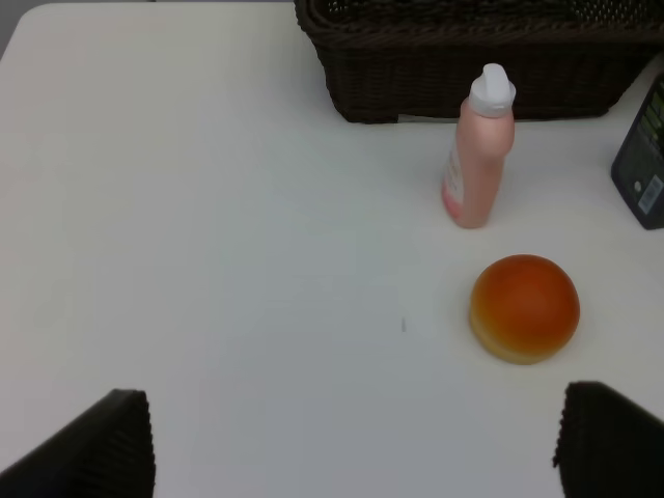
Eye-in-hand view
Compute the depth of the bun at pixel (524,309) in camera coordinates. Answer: roughly 15.2 inches
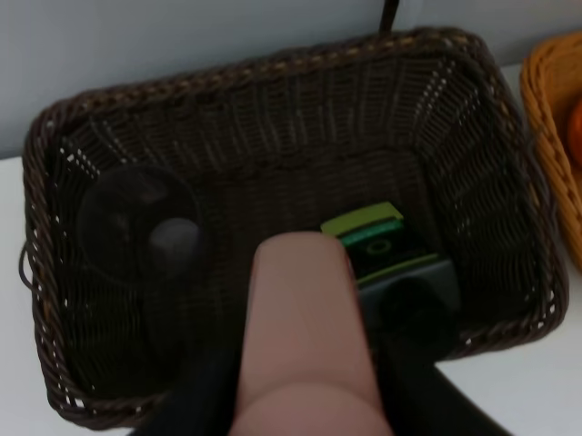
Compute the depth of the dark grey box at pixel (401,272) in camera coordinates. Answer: roughly 13.9 inches
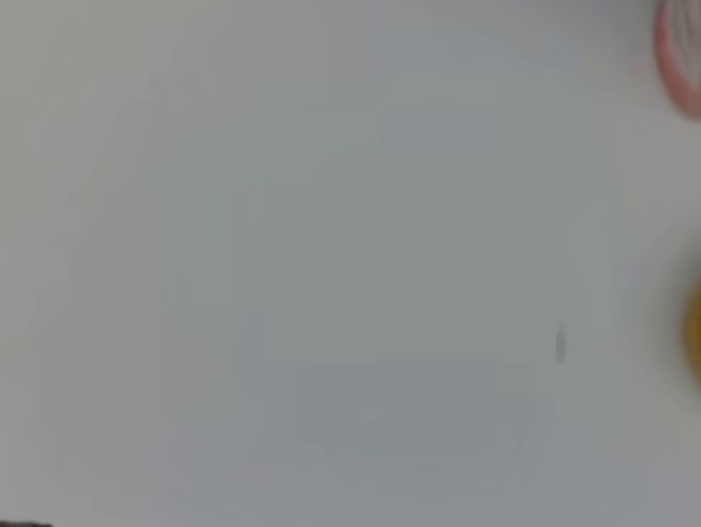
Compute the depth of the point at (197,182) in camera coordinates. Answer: roughly 17.3 inches
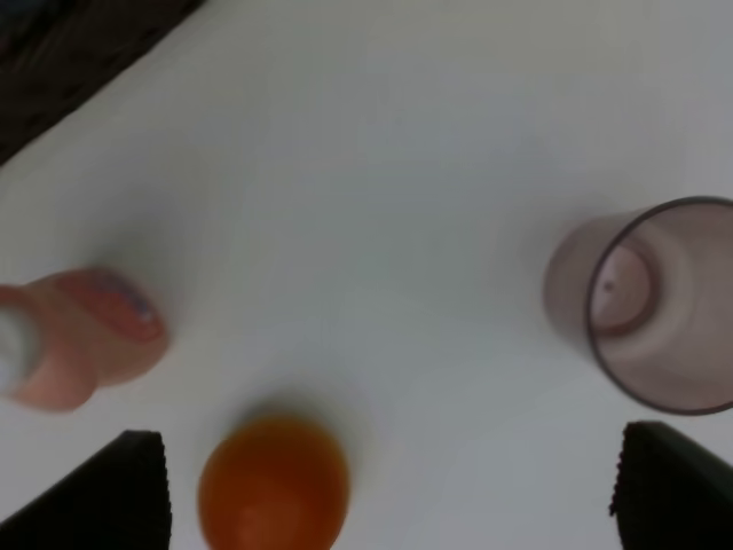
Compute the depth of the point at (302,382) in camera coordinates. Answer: roughly 14.1 inches
